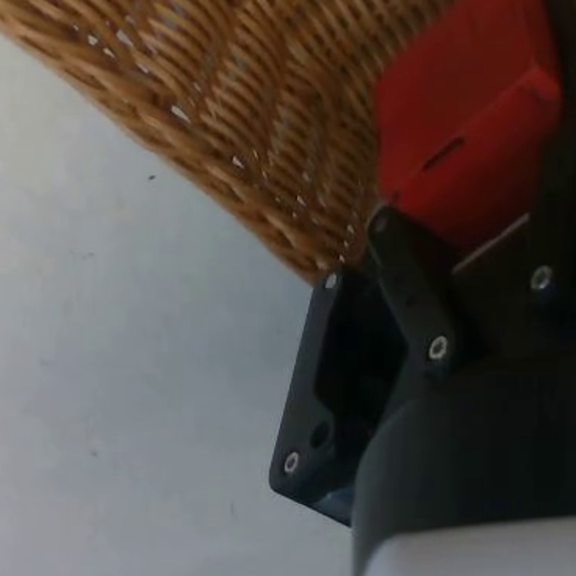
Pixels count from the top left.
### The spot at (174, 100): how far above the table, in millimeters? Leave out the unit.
52

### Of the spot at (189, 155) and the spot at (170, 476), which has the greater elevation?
spot at (189, 155)

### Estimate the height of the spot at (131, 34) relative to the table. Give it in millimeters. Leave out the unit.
47

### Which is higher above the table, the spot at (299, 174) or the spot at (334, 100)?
spot at (299, 174)

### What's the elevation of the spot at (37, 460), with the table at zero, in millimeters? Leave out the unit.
0

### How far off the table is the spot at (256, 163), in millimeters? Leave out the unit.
52

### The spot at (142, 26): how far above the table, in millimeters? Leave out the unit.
42

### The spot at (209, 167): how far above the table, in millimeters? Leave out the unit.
61

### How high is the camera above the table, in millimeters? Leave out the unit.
279

